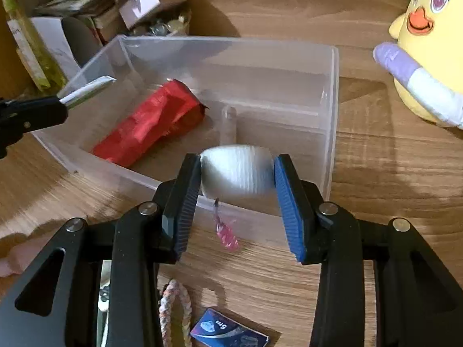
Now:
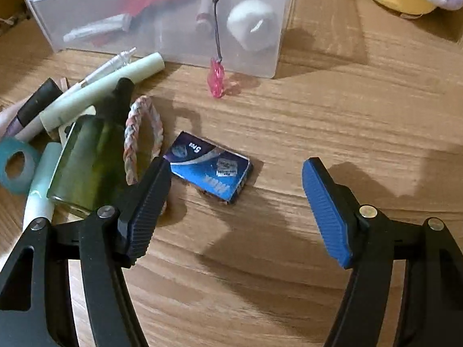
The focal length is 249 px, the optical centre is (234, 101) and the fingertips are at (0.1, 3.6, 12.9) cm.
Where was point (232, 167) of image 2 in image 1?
[253, 342]
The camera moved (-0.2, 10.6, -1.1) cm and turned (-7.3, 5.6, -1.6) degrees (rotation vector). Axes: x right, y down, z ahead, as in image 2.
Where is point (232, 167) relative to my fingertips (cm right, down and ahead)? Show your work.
Same point in image 1: (253, 342)
Lens distortion: too large to triangulate
Depth ≈ 13.4 cm
Right of the camera = (x - centre x) * depth / focal length = (232 - 234) * 13.4 / 249 = -0.1 cm
Down from the camera = (y - centre y) * depth / focal length = (167 - 101) * 13.4 / 249 = 3.6 cm
From the fingertips = (right, down, depth) - fingertips = (-0.1, 3.6, 13.4) - (0.1, 3.6, 12.9) = (-0.2, 0.0, 0.5) cm
Would the fingertips close on that exact spot? yes
